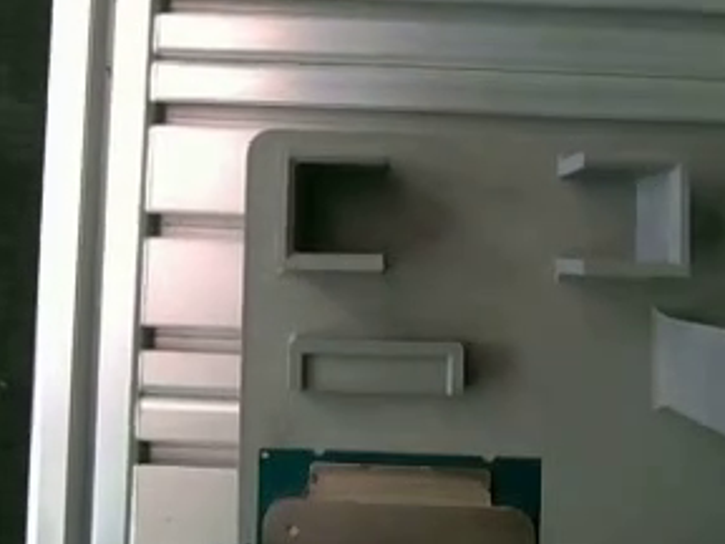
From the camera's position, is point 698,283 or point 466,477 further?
point 698,283

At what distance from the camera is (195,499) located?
1.163 feet

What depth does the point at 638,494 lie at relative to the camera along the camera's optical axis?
349 mm

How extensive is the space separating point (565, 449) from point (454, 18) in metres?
0.154

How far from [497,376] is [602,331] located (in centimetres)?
3.9

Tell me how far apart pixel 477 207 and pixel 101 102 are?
13.9 cm

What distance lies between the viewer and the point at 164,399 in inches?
13.97

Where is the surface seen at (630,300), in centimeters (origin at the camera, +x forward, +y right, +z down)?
(34.7, 9.2, 1.0)

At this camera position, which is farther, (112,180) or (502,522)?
(112,180)

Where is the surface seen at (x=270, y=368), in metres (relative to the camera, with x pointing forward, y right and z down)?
(0.345, -0.032, 0.033)

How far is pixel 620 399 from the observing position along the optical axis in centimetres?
34.8

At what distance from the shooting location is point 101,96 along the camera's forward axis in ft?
1.163

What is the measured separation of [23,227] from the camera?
117.8cm

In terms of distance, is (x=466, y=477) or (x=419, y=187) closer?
(x=466, y=477)

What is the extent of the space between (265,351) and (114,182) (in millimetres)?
80

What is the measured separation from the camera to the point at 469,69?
1.153 ft

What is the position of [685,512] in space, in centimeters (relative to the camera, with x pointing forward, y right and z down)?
(35.0, 11.0, 8.1)

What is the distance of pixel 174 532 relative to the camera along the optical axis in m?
0.355

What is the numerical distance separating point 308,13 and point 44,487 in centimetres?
19.1

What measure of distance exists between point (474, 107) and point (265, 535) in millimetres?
224

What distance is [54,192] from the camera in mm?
351
